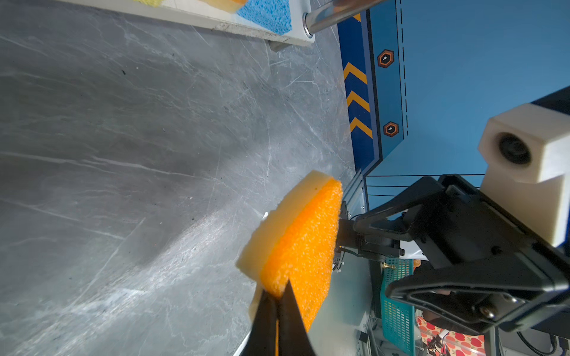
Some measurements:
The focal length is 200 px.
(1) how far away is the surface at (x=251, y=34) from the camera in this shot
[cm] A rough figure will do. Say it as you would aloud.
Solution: twenty-one centimetres
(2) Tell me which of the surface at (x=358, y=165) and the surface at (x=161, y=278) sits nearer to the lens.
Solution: the surface at (x=161, y=278)
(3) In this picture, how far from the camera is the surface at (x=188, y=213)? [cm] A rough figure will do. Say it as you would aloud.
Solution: twenty-one centimetres
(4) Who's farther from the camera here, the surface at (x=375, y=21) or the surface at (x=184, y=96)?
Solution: the surface at (x=375, y=21)
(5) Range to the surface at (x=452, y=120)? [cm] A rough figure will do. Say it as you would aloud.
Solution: fifty-seven centimetres
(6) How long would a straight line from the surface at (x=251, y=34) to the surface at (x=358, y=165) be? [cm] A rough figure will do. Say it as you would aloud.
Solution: sixty-three centimetres
